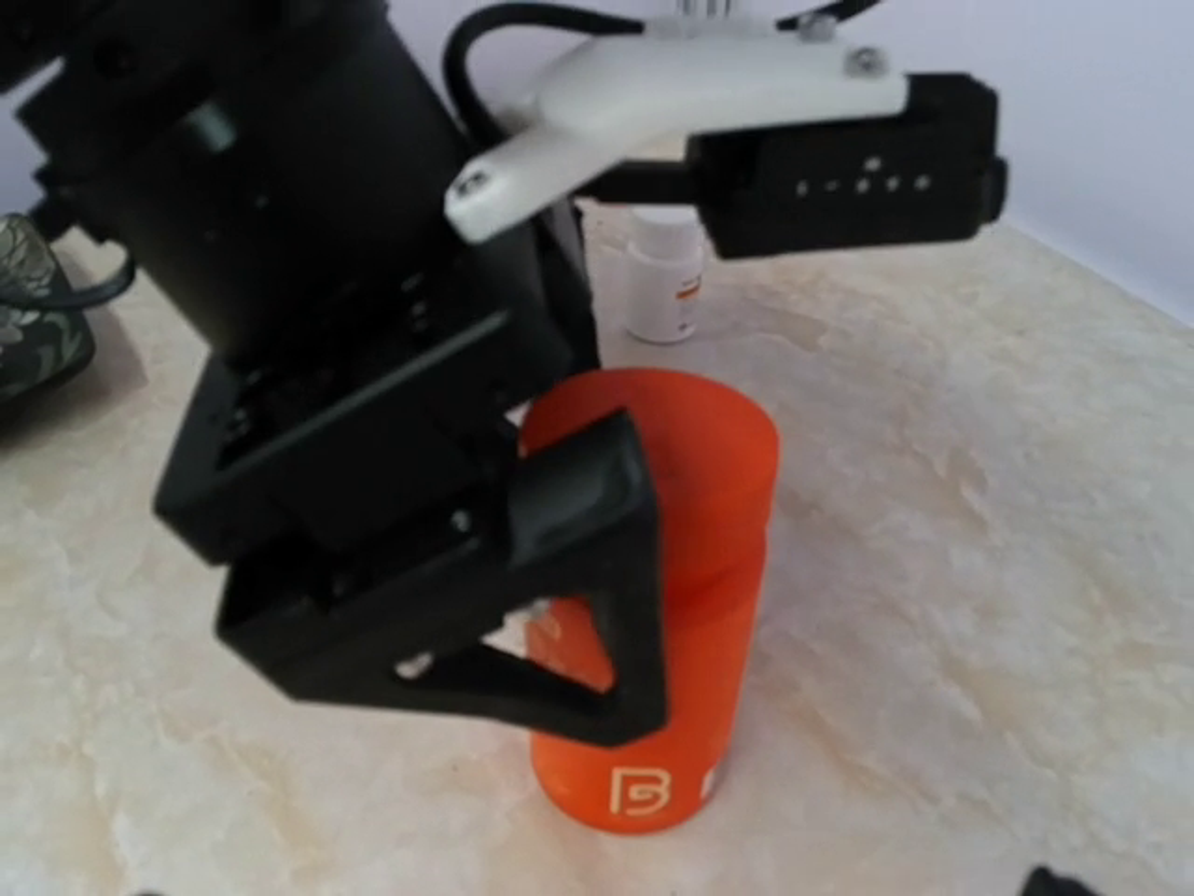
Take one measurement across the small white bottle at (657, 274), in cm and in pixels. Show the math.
True size ≈ 3.3 cm
Edges: (624, 274), (702, 274)
Size in pixels = 702 - 624 = 78 px
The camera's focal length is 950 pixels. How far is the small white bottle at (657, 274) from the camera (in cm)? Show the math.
Depth = focal length · true size / size in pixels = 950 · 3.3 / 78 = 40.2 cm
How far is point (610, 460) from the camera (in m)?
0.134
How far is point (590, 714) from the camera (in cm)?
17.6
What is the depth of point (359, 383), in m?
0.127
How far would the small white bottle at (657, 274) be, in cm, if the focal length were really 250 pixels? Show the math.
Depth = focal length · true size / size in pixels = 250 · 3.3 / 78 = 10.6 cm
